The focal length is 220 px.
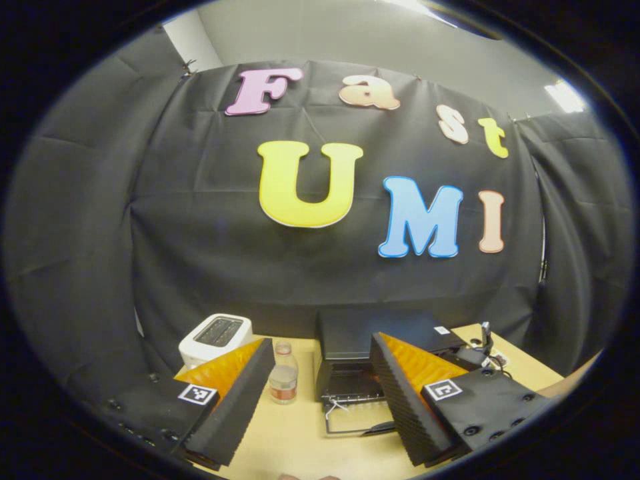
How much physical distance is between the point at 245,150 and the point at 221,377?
0.74 metres

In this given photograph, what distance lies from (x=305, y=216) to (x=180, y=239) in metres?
0.45

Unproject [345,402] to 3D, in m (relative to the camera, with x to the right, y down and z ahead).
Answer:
(0.062, 0.427, 0.354)

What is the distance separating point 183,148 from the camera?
2.019 feet

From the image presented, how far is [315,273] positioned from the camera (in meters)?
0.69

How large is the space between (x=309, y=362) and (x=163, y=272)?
2.092ft

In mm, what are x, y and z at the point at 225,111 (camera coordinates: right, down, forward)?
(-368, -579, 629)

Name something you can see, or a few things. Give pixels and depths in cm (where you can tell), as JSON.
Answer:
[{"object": "white toaster", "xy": [216, 338], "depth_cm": 41.3}, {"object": "wooden counter", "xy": [296, 447]}, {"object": "black electric oven", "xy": [351, 336], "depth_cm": 44.2}, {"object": "small clear bottle", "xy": [284, 375]}]

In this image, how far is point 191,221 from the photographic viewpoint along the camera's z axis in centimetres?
63.6

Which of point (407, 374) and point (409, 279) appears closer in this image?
point (407, 374)

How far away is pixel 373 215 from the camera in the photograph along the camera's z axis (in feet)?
2.29

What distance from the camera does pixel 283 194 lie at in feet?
2.17

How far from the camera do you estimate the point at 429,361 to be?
0.09 m

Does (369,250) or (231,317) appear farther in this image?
(369,250)

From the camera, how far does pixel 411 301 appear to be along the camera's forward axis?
0.73m

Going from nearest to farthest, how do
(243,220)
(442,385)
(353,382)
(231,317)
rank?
(442,385) < (353,382) < (231,317) < (243,220)

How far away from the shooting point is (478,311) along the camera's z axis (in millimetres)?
766

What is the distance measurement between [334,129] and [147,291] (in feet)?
3.36
